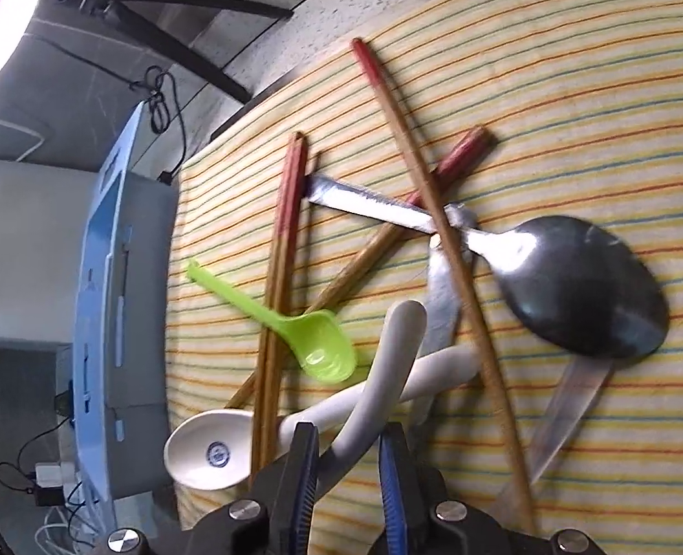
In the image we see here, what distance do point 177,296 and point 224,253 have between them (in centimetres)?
6.2

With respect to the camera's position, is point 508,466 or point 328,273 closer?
point 508,466

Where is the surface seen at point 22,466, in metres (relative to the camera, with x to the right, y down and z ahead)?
(-0.679, 0.365, 0.567)

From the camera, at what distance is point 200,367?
235 mm

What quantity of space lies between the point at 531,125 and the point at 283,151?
135 millimetres

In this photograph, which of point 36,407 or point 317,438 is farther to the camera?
point 36,407

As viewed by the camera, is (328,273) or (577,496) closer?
(577,496)

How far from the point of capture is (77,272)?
527 mm

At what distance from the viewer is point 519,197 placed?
11.7 cm

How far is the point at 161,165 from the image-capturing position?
45.4cm

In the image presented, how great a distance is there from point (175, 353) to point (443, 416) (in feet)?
0.669

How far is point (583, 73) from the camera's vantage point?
10.4 cm

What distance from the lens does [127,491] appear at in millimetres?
229

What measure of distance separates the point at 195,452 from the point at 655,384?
0.681ft

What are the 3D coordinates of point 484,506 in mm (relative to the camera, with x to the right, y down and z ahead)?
(45, 71, 105)

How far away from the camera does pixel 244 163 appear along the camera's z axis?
23.6 centimetres

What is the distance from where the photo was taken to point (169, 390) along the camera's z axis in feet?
0.863
